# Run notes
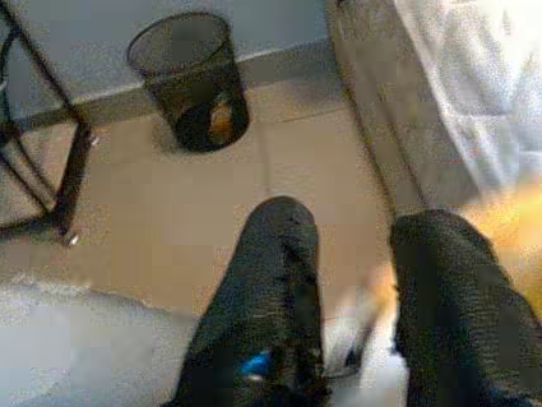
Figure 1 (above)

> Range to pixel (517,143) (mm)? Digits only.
382
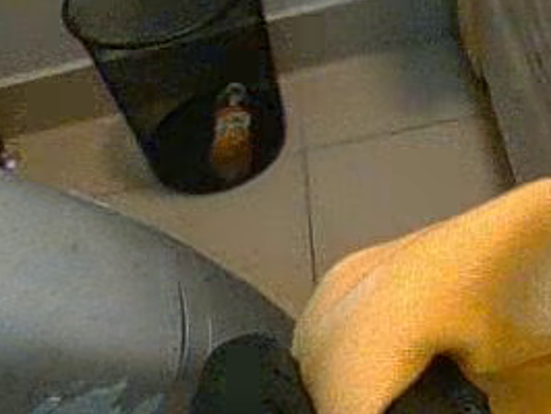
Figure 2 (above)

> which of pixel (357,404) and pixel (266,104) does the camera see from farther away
pixel (266,104)
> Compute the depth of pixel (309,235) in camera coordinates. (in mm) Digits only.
1012
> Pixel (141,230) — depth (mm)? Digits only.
318
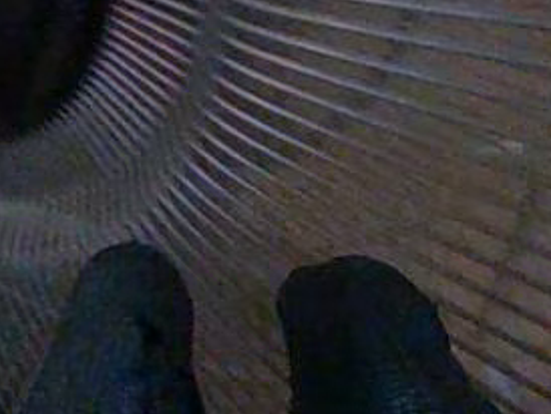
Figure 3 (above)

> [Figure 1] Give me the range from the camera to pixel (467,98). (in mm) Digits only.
456
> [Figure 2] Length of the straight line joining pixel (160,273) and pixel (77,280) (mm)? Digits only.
39
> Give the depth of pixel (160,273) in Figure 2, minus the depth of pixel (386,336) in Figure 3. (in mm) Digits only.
233
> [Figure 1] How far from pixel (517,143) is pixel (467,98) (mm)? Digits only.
89
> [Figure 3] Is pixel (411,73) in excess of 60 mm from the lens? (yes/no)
Yes
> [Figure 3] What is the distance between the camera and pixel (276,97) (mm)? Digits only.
144
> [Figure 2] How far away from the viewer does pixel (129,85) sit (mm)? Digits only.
1011
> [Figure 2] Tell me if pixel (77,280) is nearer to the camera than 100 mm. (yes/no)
No
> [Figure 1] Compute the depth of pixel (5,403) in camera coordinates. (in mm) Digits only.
249
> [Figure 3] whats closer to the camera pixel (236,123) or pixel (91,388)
pixel (91,388)
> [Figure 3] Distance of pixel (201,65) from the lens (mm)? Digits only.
147
